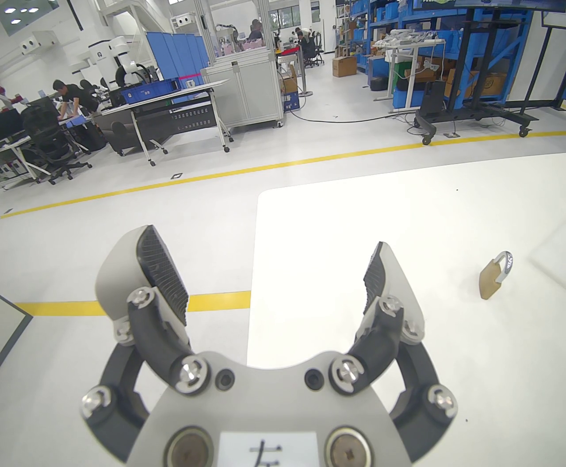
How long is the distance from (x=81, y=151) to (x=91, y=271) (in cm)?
421.5

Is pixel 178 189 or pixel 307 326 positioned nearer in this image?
pixel 307 326

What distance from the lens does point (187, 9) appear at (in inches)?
202.96

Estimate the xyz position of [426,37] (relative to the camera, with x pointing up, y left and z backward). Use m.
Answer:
(2.231, -1.711, -2.172)

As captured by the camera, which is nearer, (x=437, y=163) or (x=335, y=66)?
(x=437, y=163)

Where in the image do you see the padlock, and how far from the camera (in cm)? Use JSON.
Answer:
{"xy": [492, 280], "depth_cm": 24.8}

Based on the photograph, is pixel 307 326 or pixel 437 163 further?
pixel 437 163

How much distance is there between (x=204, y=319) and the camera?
1.141 m

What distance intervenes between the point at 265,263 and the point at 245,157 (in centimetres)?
240.5

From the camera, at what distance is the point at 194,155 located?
287.4 cm

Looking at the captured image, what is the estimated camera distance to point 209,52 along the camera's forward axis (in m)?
2.566

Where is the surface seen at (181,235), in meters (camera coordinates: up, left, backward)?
(-0.007, 0.761, -1.693)

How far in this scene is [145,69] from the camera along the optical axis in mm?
3074

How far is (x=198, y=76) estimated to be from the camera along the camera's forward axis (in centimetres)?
266.2

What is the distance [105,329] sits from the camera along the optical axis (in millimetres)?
1179

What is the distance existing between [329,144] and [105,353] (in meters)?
2.619

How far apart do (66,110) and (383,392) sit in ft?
18.948

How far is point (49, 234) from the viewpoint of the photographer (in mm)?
2081
